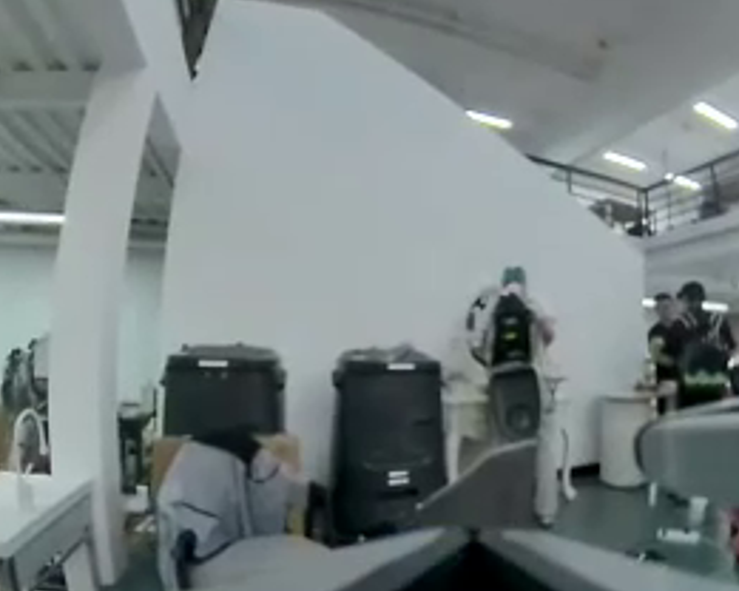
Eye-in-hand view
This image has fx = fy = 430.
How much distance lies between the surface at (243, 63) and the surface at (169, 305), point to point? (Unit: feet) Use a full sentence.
The segment joining the surface at (243, 63) and the surface at (169, 305) has a length of 5.7 feet.
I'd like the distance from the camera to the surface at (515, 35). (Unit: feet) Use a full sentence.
The surface at (515, 35) lies at roughly 19.0 feet from the camera.
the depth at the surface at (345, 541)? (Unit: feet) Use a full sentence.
The surface at (345, 541) sits 6.6 feet from the camera.
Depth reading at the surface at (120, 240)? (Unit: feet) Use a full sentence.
Looking through the camera, the surface at (120, 240) is about 6.2 feet away.
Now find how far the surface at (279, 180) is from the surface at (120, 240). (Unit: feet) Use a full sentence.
The 3D distance between the surface at (120, 240) and the surface at (279, 180) comes to 4.0 feet.
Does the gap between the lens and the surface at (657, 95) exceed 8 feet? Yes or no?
yes
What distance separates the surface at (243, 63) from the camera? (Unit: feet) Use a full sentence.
From the lens, the surface at (243, 63) is about 9.4 feet away.
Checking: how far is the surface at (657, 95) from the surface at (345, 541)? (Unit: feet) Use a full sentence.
The distance from the surface at (657, 95) to the surface at (345, 541) is 24.5 feet.
